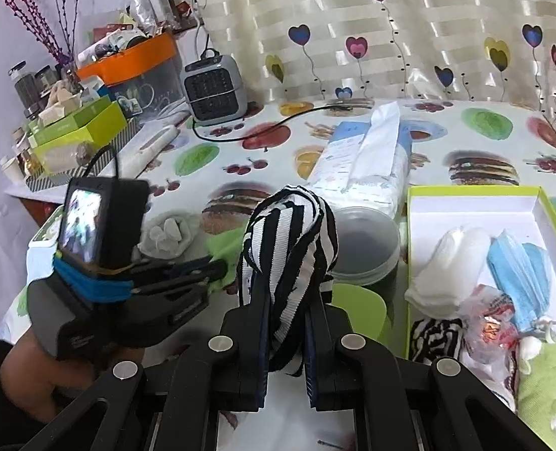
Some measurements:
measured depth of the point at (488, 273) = 8.6 inches.
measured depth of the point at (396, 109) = 11.5 inches.
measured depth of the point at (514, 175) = 11.5 inches.
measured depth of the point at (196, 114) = 22.9 inches.
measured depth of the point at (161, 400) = 2.6 inches.
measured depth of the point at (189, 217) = 13.4 inches.
